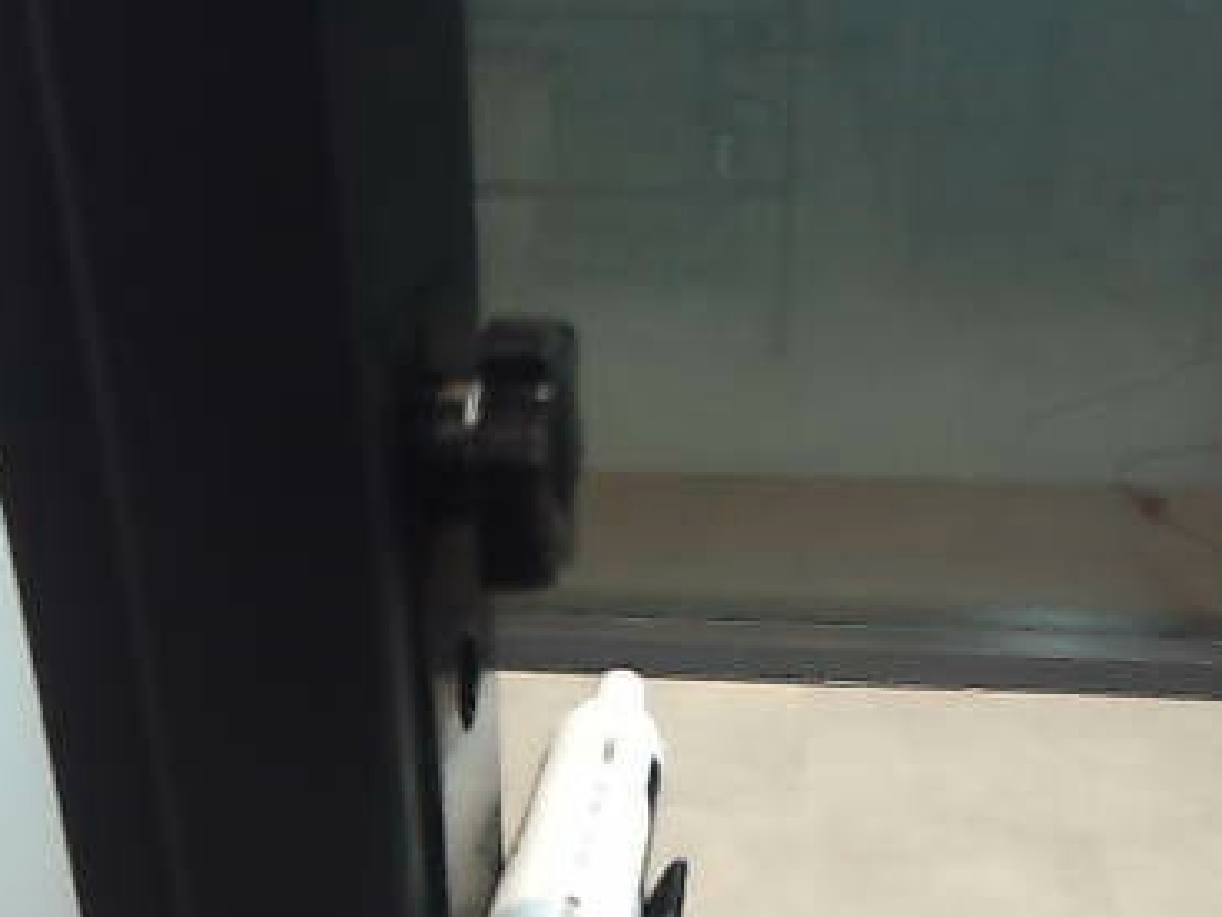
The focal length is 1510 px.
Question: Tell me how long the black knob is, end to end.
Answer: Approx. 0.8 inches

